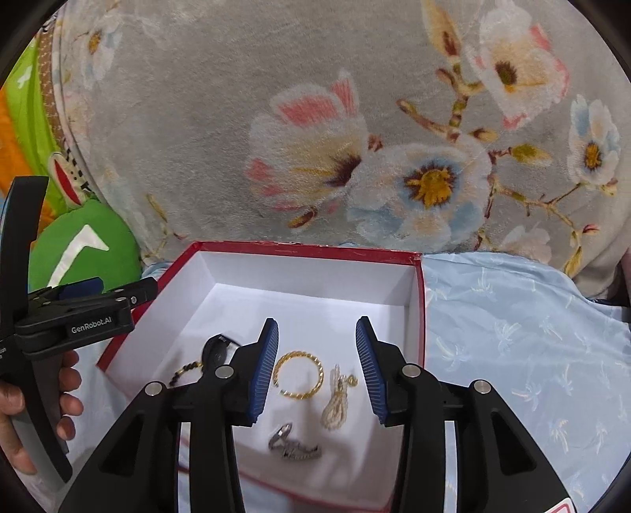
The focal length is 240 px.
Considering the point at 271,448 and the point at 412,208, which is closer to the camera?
the point at 271,448

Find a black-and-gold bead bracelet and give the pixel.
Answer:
(185,371)

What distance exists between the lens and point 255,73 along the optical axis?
0.707 feet

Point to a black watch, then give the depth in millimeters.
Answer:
[216,351], 259 millimeters

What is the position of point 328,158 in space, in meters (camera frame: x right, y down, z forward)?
(0.014, -0.136, 0.293)

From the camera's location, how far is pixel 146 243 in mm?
479

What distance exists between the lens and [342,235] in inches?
15.41

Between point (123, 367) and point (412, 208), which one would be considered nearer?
point (123, 367)

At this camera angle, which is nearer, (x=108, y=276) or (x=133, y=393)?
(x=133, y=393)

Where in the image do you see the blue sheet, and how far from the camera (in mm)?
(512, 336), 238 mm

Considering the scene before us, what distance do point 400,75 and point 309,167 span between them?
16.8 cm

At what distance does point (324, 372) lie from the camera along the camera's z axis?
0.255 meters

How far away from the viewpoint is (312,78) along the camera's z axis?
8.52 inches

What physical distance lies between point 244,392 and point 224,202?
1.175 feet

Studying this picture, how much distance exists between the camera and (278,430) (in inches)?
7.96

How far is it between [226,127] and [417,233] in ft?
1.031

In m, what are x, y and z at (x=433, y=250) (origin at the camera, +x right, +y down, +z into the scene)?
(0.189, -0.024, 0.368)

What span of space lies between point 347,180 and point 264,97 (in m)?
0.156

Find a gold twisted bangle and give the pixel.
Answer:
(299, 374)

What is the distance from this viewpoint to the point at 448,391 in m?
0.066

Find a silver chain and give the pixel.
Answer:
[294,441]

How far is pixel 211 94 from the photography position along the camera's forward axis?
0.239 m
